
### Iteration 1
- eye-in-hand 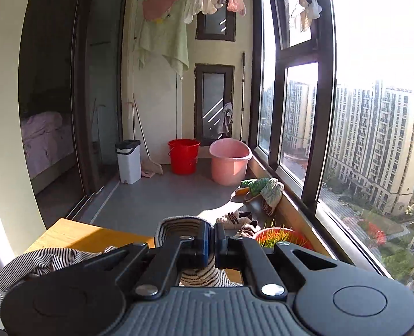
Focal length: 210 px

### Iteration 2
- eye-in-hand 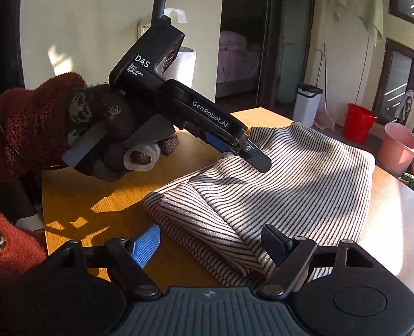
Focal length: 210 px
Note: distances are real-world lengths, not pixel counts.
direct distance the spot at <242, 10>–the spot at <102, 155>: 2.0 m
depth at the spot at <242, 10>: 1.6 m
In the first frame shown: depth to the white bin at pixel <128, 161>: 1.9 m
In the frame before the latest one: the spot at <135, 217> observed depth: 1.5 m
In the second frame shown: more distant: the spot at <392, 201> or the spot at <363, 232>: The spot at <392, 201>
